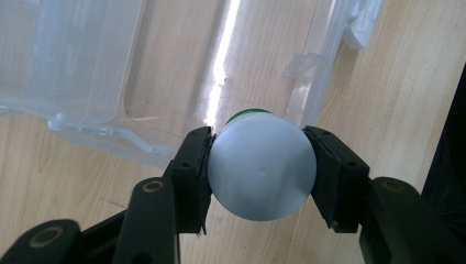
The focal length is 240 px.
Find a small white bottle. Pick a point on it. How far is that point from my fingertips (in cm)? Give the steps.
Where the fingertips would meet: at (253, 148), depth: about 11.4 cm
Small white bottle: at (262, 167), depth: about 8.0 cm
Forward = object depth - fingertip depth = 8.0 - 11.4 = -3.4 cm
Right of the fingertips: about 0.0 cm
Down from the fingertips: about 0.5 cm
Total distance = sqrt(forward^2 + right^2 + down^2) = sqrt((-3.4)^2 + 0.0^2 + 0.5^2) = 3.4 cm
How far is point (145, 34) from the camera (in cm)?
25.4
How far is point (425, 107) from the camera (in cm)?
23.9
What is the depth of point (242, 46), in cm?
24.8
